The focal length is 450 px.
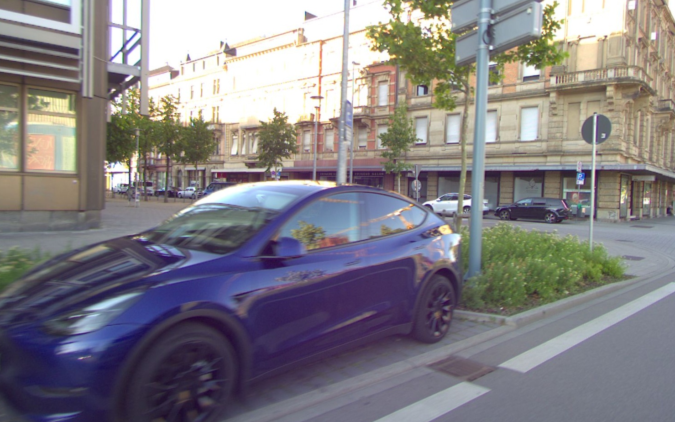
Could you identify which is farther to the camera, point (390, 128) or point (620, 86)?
point (620, 86)

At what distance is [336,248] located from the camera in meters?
3.75

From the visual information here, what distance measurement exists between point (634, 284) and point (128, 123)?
36059mm

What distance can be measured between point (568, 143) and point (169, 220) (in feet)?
102

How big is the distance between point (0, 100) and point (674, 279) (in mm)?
15251

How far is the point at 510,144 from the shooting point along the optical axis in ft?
107

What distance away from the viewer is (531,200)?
89.4ft

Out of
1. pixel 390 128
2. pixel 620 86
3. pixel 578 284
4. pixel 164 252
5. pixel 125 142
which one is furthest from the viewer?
pixel 125 142

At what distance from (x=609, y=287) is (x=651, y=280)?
182 cm

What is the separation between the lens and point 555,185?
1199 inches

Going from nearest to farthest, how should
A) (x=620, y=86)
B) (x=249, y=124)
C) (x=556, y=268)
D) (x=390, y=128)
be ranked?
(x=556, y=268) < (x=390, y=128) < (x=620, y=86) < (x=249, y=124)

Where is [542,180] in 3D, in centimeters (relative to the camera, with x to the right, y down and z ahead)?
(1385, -197, 3094)

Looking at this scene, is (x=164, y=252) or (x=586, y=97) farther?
(x=586, y=97)

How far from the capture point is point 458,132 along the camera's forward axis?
35184mm

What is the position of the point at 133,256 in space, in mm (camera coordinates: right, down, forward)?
(-1452, 316, 3197)

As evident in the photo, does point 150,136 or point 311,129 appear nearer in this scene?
point 150,136

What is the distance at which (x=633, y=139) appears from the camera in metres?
30.4

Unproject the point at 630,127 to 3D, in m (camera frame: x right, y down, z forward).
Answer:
(19.22, -5.27, 30.27)

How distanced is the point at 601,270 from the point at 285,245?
7436 millimetres

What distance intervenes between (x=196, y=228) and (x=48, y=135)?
9.54 m

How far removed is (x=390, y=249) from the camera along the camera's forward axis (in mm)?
4233

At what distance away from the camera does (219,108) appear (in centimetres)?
5406

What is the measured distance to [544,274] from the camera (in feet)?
22.3
